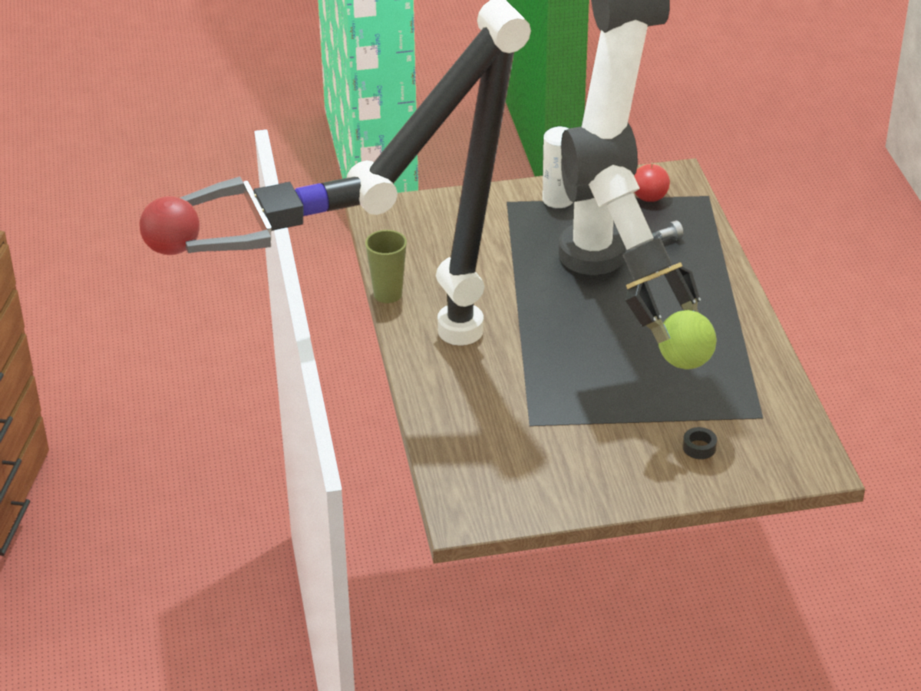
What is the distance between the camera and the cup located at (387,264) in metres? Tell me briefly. Maybe 2.97 metres.
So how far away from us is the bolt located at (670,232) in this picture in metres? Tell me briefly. About 3.13 metres.
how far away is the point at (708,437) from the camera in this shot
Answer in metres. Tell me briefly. Estimated at 2.76 metres.
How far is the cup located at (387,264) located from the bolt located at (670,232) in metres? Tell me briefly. Roughly 0.49 metres in a straight line.
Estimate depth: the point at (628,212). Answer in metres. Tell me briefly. 2.72 metres.
